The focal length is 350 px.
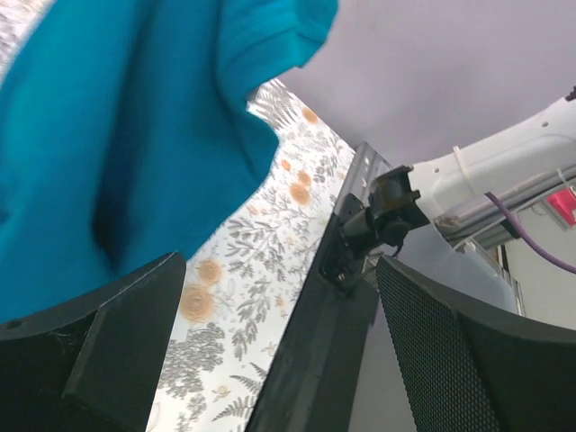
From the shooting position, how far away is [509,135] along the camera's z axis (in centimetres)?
40.3

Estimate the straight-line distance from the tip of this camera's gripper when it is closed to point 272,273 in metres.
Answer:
0.311

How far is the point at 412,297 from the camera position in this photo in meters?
0.107

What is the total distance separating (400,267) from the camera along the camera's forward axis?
0.400 feet

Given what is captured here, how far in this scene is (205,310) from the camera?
14.91 inches

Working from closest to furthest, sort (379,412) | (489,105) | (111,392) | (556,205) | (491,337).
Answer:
1. (491,337)
2. (111,392)
3. (379,412)
4. (489,105)
5. (556,205)

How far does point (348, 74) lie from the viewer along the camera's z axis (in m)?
0.695

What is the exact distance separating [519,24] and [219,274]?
609 mm

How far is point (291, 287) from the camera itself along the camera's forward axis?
0.463 m

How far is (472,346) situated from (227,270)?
36.2 centimetres

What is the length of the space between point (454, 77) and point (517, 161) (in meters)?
0.314

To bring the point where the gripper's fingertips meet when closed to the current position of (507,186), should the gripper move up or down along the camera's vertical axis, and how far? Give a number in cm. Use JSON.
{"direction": "up", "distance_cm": 5.7}

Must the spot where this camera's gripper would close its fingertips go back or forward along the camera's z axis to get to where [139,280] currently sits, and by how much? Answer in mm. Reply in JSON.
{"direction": "back", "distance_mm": 41}

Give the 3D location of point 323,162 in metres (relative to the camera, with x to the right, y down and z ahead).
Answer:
(0.078, -0.105, 0.651)

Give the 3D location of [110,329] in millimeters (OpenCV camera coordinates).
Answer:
(-43, 28, 88)

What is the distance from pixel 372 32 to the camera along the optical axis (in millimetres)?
635

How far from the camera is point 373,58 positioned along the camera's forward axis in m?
0.662

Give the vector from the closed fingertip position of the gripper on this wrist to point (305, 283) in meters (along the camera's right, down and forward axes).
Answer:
(0.035, 0.070, 0.332)

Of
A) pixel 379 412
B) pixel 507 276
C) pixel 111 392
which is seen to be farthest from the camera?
pixel 507 276

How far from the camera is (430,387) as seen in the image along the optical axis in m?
0.094

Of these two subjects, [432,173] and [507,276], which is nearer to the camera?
[432,173]

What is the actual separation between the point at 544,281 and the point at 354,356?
2522mm

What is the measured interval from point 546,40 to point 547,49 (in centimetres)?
1.5

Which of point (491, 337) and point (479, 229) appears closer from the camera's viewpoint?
point (491, 337)

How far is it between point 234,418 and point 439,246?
0.585m

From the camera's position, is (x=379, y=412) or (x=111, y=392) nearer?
(x=111, y=392)

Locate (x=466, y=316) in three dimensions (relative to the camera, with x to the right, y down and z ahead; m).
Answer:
(0.043, 0.022, 0.081)
